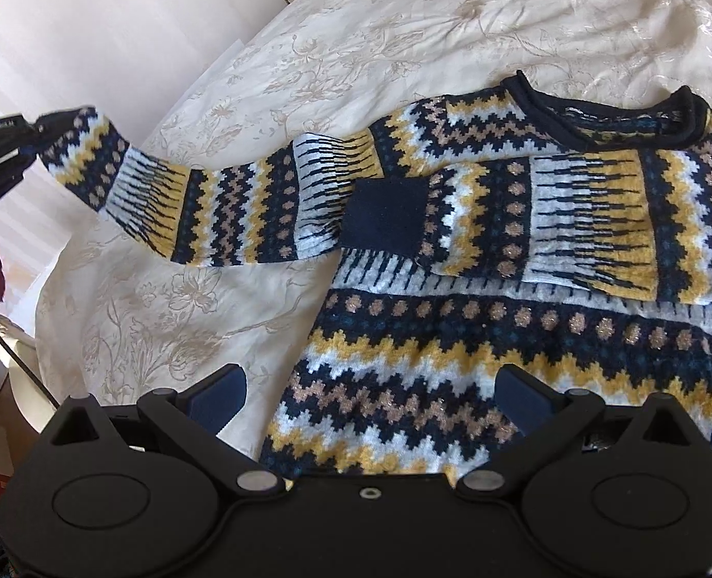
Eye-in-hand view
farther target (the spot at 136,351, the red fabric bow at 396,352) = Not in view.
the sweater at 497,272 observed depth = 23 cm.
